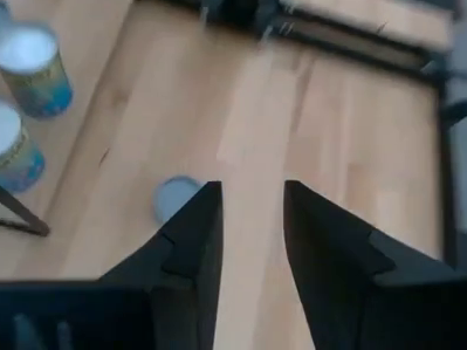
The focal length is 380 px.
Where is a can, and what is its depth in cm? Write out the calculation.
Pixel: (25, 53)
Endpoints: (13, 25), (57, 114)
Size in pixels = √((57 − 13)² + (114 − 25)²) = 99 px
True size ≈ 11.2 cm
Depth = focal length × true size / size in pixels = 380 × 11.2 / 99 = 43.0 cm
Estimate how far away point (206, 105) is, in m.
0.57
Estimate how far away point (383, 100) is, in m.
0.63
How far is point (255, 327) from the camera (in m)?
0.45
